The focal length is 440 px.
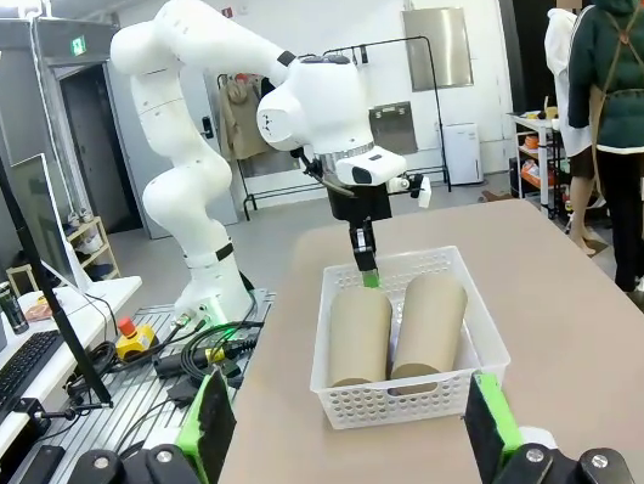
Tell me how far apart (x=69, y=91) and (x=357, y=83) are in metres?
4.534

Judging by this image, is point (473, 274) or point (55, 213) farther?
point (55, 213)

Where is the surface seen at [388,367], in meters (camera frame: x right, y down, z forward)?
(0.081, 0.155, 0.525)

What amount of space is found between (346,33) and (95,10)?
2497 millimetres

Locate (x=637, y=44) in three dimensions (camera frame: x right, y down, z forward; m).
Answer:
(1.289, -0.833, 1.357)

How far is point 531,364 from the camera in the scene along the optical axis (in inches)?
19.59

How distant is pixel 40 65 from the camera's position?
285.5 centimetres

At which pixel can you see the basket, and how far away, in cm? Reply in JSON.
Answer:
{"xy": [407, 401], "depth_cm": 44.2}

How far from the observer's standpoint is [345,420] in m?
0.465

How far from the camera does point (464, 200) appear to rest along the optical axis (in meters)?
3.641

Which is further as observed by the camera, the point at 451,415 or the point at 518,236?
the point at 518,236

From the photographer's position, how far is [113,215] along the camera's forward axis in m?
4.641

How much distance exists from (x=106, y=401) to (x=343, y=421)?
1.548ft

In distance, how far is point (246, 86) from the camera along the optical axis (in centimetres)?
370.4

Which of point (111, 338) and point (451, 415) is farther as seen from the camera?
point (111, 338)

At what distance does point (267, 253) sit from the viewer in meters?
3.236

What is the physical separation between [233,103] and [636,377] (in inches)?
147.82

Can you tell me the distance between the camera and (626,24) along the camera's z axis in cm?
133.1
